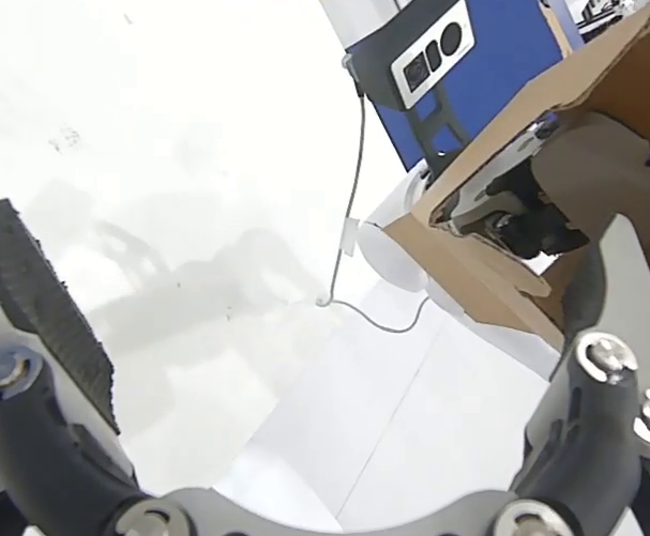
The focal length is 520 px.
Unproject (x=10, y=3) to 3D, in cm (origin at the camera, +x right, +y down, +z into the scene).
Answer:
(-23.6, -19.5, 35.8)

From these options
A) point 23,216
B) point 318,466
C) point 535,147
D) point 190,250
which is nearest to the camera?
point 535,147

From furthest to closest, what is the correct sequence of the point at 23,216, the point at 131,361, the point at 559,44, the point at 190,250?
the point at 559,44 → the point at 190,250 → the point at 131,361 → the point at 23,216

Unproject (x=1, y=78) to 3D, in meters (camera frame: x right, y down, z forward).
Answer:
(-0.230, -0.133, 0.349)

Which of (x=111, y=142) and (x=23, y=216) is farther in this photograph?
(x=111, y=142)

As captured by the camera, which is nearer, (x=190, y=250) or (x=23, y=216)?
(x=23, y=216)

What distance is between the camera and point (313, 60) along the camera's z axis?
0.604m

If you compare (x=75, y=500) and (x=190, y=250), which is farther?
(x=190, y=250)

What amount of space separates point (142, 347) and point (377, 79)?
26.6 centimetres

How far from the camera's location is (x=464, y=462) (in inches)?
75.14

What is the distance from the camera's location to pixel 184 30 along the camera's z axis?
47.2 cm

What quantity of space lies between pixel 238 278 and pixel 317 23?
1.192ft

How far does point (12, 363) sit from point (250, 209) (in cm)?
42.1

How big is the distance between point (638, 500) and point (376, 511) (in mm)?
1598

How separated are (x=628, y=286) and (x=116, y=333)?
0.355m

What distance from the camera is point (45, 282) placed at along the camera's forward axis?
96 millimetres

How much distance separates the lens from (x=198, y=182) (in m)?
0.457

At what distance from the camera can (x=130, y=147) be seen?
16.29 inches

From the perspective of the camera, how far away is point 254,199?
19.64 inches

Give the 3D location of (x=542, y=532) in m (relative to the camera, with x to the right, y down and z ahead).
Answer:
(0.025, 0.031, 0.061)

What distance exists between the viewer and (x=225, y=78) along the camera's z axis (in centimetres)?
49.9

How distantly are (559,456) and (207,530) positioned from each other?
0.049m

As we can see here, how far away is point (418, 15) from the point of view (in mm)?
254
